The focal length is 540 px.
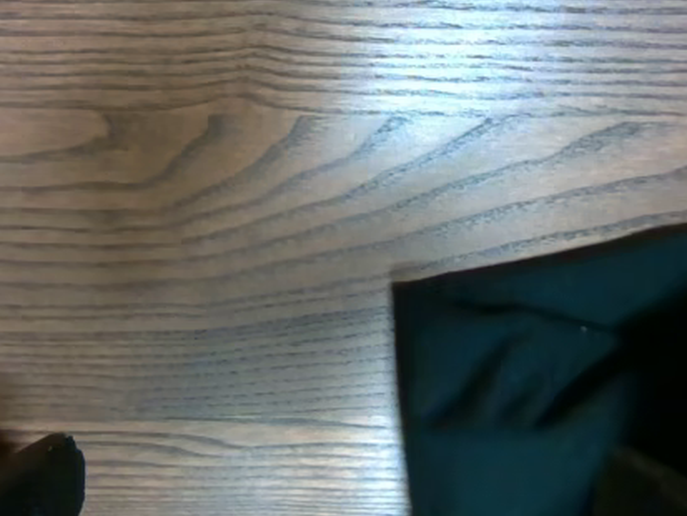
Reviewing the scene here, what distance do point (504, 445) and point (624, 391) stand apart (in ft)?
0.176

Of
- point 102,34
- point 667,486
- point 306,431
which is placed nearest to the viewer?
point 667,486

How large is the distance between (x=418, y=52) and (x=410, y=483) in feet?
0.573

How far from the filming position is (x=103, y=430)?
0.724 feet

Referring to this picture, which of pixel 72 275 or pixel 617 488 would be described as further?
pixel 72 275

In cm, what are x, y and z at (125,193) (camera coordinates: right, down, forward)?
(-7.8, -2.3, 19.3)

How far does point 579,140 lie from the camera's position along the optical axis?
0.193 m

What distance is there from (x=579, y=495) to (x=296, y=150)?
191 mm

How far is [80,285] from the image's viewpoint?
0.663 ft

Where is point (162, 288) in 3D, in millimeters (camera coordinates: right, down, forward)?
(-68, 12, 204)

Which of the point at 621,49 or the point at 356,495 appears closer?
the point at 621,49

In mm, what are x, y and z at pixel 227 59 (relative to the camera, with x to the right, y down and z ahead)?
(-39, -66, 181)

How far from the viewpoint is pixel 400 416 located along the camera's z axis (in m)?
0.223

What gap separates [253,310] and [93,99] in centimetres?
9.2

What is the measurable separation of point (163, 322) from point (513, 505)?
16.8 cm

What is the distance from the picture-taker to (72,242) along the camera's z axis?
19.7 centimetres

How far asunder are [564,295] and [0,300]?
0.215 metres

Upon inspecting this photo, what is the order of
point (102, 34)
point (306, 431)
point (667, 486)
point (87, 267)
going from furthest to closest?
1. point (306, 431)
2. point (87, 267)
3. point (102, 34)
4. point (667, 486)

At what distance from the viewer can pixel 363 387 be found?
0.219 m

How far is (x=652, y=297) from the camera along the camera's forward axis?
208 millimetres

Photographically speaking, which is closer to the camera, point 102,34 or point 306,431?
point 102,34

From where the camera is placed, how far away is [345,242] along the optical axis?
0.201 meters

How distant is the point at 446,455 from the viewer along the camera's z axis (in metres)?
0.226
